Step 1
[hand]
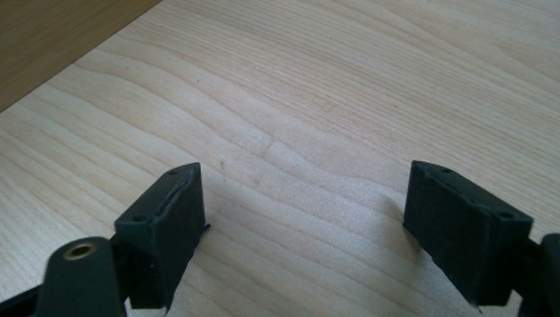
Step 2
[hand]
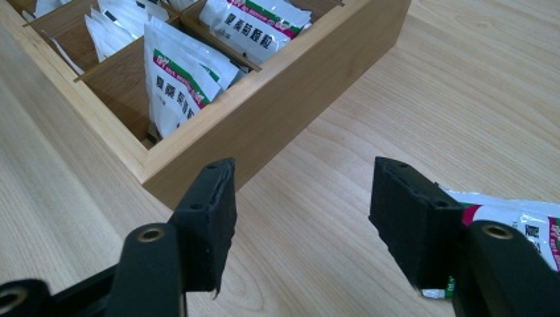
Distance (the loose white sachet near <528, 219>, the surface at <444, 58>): 14 centimetres
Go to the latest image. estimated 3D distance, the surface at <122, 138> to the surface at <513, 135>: 25 centimetres
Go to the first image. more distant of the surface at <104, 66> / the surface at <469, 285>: the surface at <104, 66>
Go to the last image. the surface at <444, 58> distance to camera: 24 centimetres
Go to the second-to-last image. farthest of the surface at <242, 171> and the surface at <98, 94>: the surface at <98, 94>
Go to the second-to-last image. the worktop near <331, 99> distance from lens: 13 centimetres
